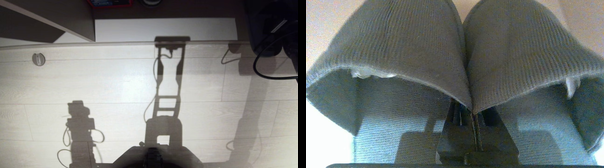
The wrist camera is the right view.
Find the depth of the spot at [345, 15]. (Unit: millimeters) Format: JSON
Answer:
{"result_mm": 194}
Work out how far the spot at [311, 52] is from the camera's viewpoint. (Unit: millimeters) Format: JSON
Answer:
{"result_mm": 182}
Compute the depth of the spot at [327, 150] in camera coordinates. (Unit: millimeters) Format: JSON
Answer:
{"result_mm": 152}
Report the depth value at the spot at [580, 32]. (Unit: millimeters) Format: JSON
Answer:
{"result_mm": 227}
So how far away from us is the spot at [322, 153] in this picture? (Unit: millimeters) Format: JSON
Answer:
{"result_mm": 151}
